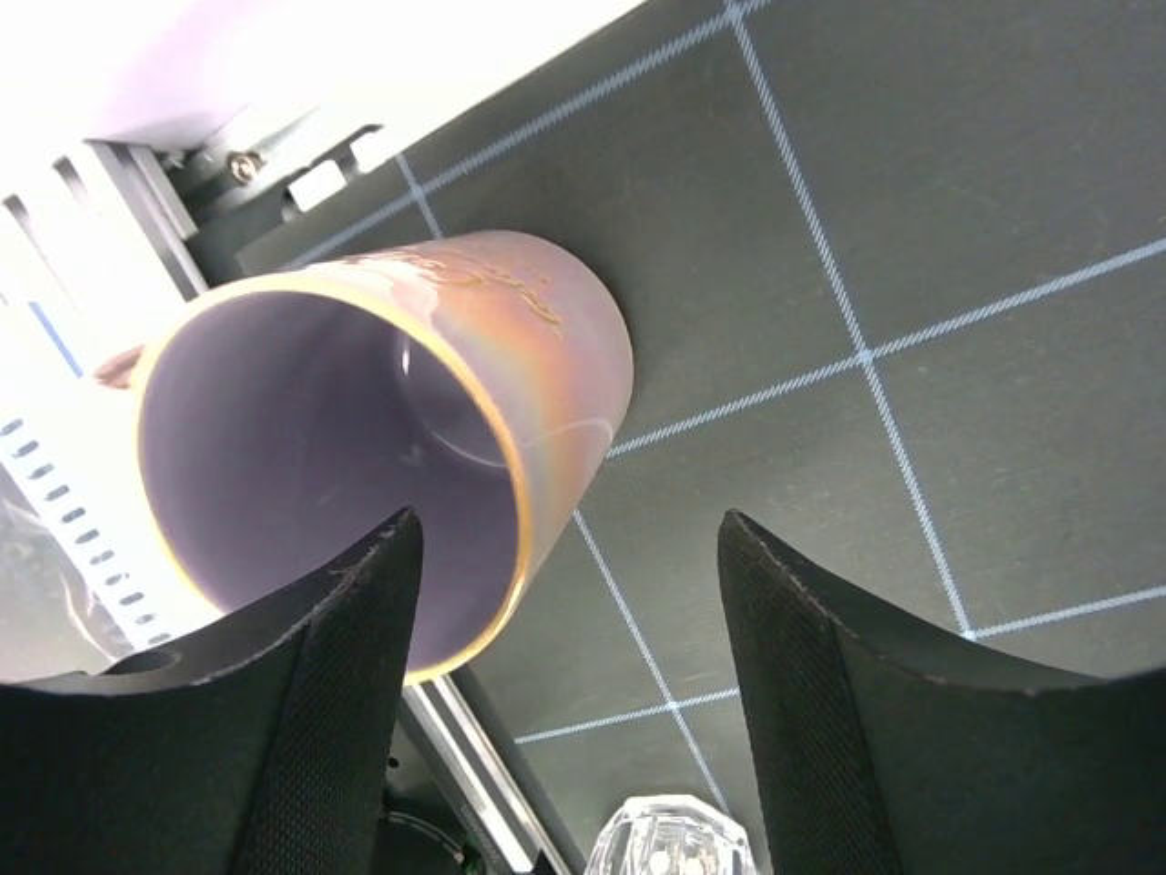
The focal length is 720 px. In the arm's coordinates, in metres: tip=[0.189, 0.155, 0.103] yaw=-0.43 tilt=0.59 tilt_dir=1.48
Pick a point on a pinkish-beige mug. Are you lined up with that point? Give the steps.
Pinkish-beige mug: pixel (310, 447)
Where the gripper would land: (568, 529)
Error right in the image ≈ -0.077 m
Error up in the image ≈ 0.003 m
Image right, in the arm's axes = (cos(yaw), sin(yaw)) = (cos(-0.43), sin(-0.43)) = (0.909, -0.417)
Image up, in the arm's axes = (-sin(yaw), cos(yaw)) = (0.417, 0.909)
Move = error right × image right + error up × image up = -0.077 × (0.909, -0.417) + 0.003 × (0.417, 0.909) = (-0.069, 0.035) m
Target = tip + move = (0.189, 0.155) + (-0.069, 0.035) = (0.120, 0.190) m
Length of the move = √((-0.069)² + 0.035²) = 0.077 m
Lined up (within 0.02 m)? 0.077 ≥ 0.02, so no
